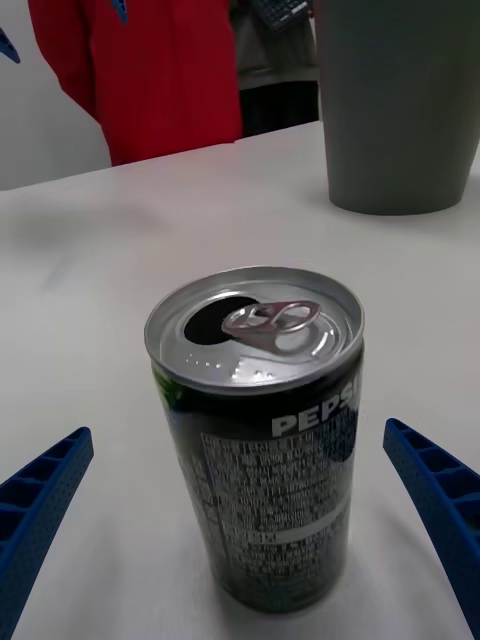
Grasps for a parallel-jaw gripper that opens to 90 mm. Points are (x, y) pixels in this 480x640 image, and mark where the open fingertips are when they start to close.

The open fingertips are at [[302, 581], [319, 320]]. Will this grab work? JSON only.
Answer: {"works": true}

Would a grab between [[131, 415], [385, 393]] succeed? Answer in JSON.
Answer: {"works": true}

